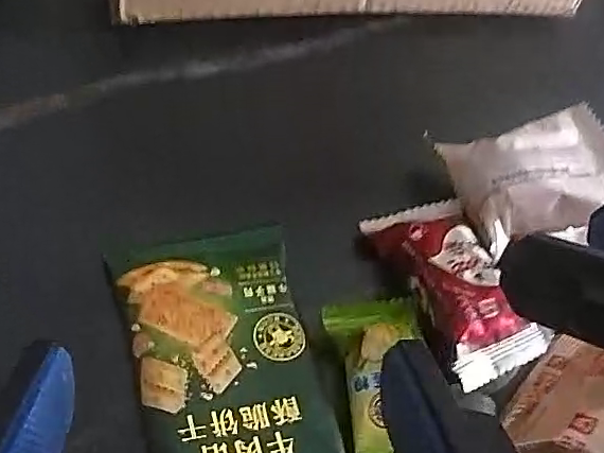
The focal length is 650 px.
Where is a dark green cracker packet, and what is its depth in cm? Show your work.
Position in the image: (237, 420)
Edges: (142, 405), (315, 371)
Apparent span = sqrt((315 - 142)^2 + (405 - 371)^2) = 176 px
Real span: about 4.4 cm
Distance from the camera = focal length * real span / apparent span = 650 * 4.4 / 176 = 16.3 cm
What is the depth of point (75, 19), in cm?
25.0
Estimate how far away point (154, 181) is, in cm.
20.6
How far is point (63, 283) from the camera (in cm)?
18.0
